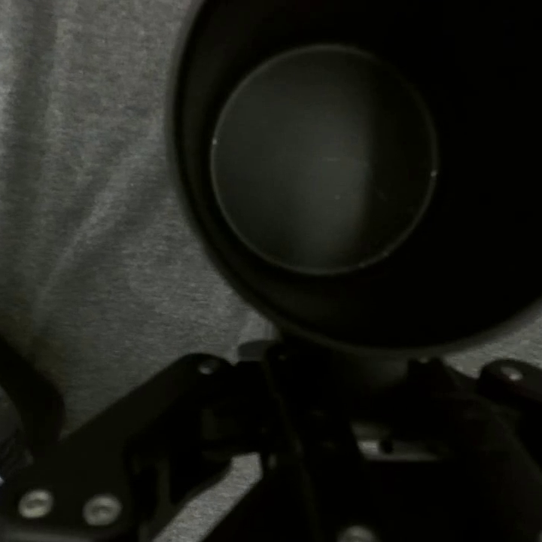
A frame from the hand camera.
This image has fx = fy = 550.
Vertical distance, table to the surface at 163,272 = 0 mm
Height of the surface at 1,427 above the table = 54 mm
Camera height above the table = 254 mm
